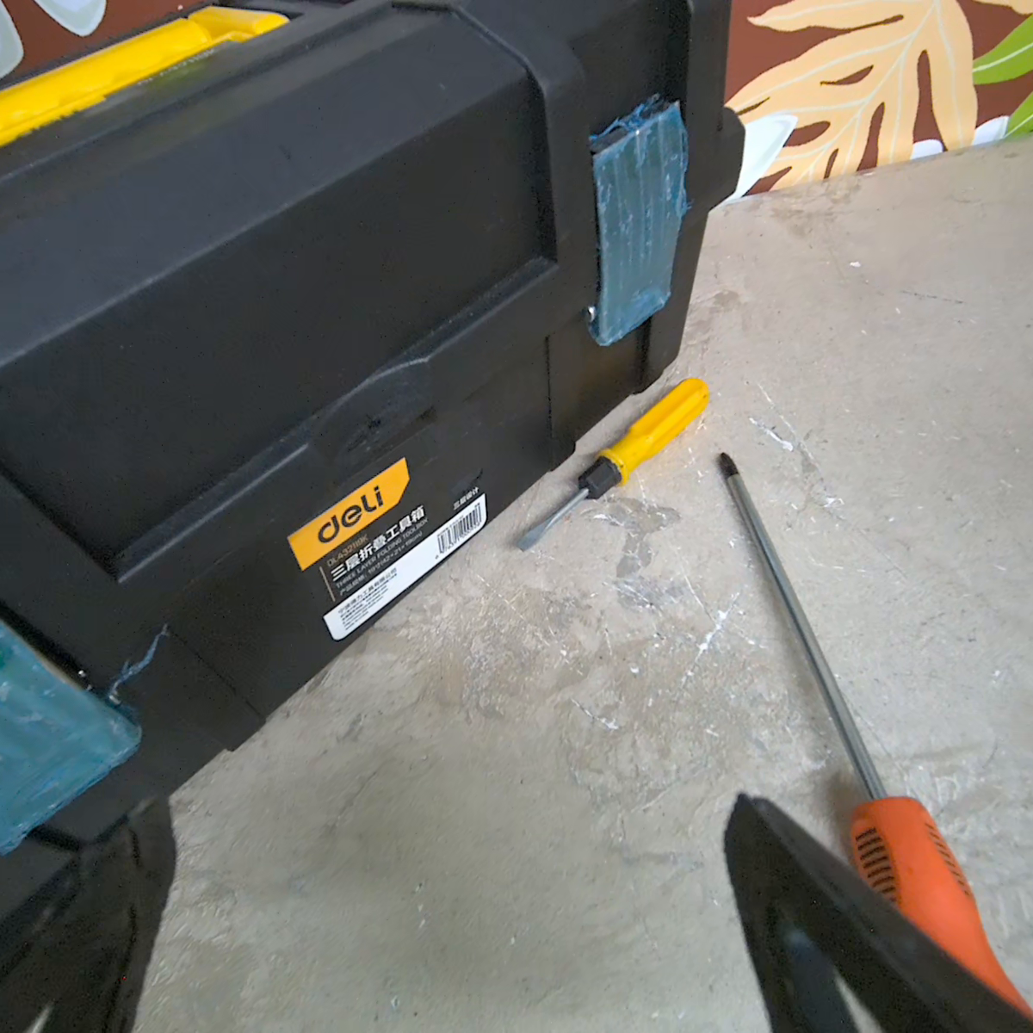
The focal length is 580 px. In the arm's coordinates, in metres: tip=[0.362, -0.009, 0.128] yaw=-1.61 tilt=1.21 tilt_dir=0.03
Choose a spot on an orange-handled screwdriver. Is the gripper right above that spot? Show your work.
Orange-handled screwdriver: pixel (924, 886)
Going straight down, the gripper lands at: (521, 942)
Offset right in the picture ~ 0.111 m
Offset up in the picture ~ 0.006 m
Picture right, in the arm's axes = (cos(yaw), sin(yaw)) = (cos(-1.61), sin(-1.61)) = (-0.039, -0.999)
Picture up, in the arm's axes = (-sin(yaw), cos(yaw)) = (0.999, -0.039)
Move = offset right * picture right + offset up * picture up = 0.111 * (-0.039, -0.999) + 0.006 * (0.999, -0.039) = (0.002, -0.111) m
Goal = tip + move = (0.362, -0.009) + (0.002, -0.111) = (0.364, -0.120) m
Distance to move = sqrt(0.002**2 + (-0.111)**2) = 0.111 m
Lined up (within 0.02 m)? 0.111 >= 0.02, so no
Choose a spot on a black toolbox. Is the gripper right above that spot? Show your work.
Black toolbox: pixel (218, 313)
Going straight down, the gripper lands at: (521, 942)
Offset right in the picture ~ -0.051 m
Offset up in the picture ~ 0.099 m
Picture right, in the arm's axes = (cos(yaw), sin(yaw)) = (cos(-1.61), sin(-1.61)) = (-0.039, -0.999)
Picture up, in the arm's axes = (-sin(yaw), cos(yaw)) = (0.999, -0.039)
Move = offset right * picture right + offset up * picture up = -0.051 * (-0.039, -0.999) + 0.099 * (0.999, -0.039) = (0.101, 0.047) m
Goal = tip + move = (0.362, -0.009) + (0.101, 0.047) = (0.463, 0.038) m
Distance to move = sqrt(0.101**2 + 0.047**2) = 0.111 m
Lined up (within 0.02 m)? 0.111 >= 0.02, so no
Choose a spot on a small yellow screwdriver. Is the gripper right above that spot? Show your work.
Small yellow screwdriver: pixel (646, 448)
Going straight down, the gripper lands at: (521, 942)
Offset right in the picture ~ 0.075 m
Offset up in the picture ~ 0.179 m
Picture right, in the arm's axes = (cos(yaw), sin(yaw)) = (cos(-1.61), sin(-1.61)) = (-0.039, -0.999)
Picture up, in the arm's axes = (-sin(yaw), cos(yaw)) = (0.999, -0.039)
Move = offset right * picture right + offset up * picture up = 0.075 * (-0.039, -0.999) + 0.179 * (0.999, -0.039) = (0.176, -0.082) m
Goal = tip + move = (0.362, -0.009) + (0.176, -0.082) = (0.538, -0.091) m
Distance to move = sqrt(0.176**2 + (-0.082)**2) = 0.194 m
Lined up (within 0.02 m)? 0.194 >= 0.02, so no
